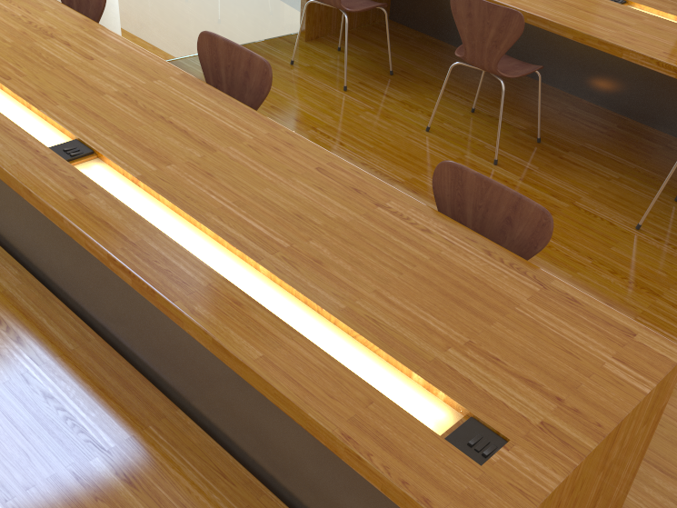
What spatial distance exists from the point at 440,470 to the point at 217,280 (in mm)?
692

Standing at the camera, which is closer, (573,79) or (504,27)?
(504,27)

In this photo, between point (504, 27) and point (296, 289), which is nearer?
point (296, 289)

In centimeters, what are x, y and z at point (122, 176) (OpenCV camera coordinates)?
(-58, -21, 222)

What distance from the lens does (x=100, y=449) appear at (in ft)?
5.96

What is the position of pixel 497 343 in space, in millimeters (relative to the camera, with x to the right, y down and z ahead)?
(343, 192, 1722)

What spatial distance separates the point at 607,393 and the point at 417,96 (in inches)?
111

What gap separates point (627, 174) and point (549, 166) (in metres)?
0.37

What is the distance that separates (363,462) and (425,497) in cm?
13

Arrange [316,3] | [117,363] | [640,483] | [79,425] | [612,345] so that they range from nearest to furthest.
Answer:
[612,345], [79,425], [117,363], [640,483], [316,3]

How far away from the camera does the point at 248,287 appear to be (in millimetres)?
1857

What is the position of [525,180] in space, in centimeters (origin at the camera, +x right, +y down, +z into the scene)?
(84, -33, 356)

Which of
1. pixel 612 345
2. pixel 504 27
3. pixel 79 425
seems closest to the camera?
pixel 612 345

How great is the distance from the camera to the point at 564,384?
1.63m

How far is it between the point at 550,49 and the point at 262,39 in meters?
1.62

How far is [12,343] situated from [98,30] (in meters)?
1.39

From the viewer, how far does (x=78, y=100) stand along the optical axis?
2.52 metres

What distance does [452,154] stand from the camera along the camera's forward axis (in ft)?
12.2

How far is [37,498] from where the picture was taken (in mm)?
1702

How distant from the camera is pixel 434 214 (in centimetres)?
213

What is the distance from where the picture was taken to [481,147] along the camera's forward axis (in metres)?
3.79

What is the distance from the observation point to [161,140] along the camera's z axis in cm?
235

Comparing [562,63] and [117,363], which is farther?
[562,63]
